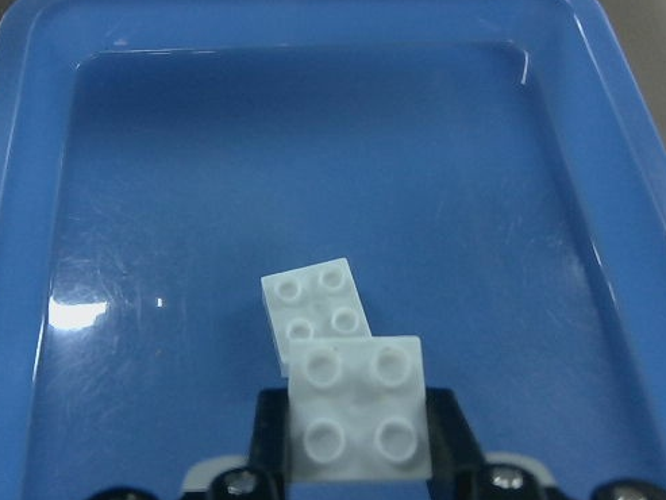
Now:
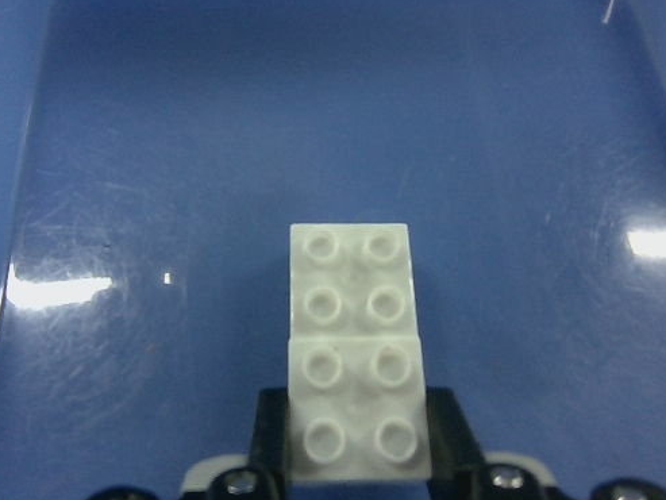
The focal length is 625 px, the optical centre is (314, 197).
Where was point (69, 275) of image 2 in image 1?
[95, 298]
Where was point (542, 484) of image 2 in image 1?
on the gripper
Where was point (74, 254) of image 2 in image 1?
[99, 282]
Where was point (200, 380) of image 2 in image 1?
[197, 375]
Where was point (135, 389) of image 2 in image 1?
[148, 383]
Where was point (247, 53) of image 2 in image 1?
[232, 119]
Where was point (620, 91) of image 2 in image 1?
[525, 146]
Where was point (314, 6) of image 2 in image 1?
[284, 80]
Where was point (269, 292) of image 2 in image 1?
[249, 308]
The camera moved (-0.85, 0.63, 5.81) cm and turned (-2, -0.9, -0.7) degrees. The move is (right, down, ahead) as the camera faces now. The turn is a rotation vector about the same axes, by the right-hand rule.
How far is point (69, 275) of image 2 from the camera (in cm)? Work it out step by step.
Same point in image 1: (95, 298)
Lens distortion: small
Corrected for the turn = (95, 298) rotated by (2, 0.9, 0.7) degrees = (106, 273)
Disparity in x = 106 − 69 = 37 px
Pixels from centre = 106 − 314 = -208 px
Depth = (focal length × move right − pixels from centre × move ahead) ÷ disparity = (625 × (-0.85) − (-208) × 5.81) ÷ 37 = (-531.25 − (-1208.48)) ÷ 37 = 677.23 ÷ 37 = 18.3 cm
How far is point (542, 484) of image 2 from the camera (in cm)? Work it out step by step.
Same point in image 1: it moves with the camera, so can't triangulate
Depth ≈ 10.8 cm
